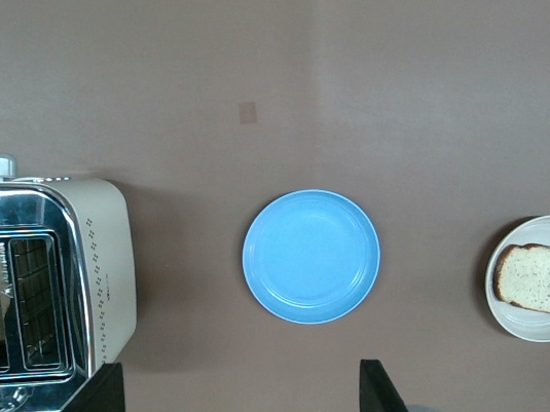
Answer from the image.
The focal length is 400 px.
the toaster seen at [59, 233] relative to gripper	Left 8 inches, up 1 inch, forward 9 inches
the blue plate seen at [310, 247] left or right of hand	Right
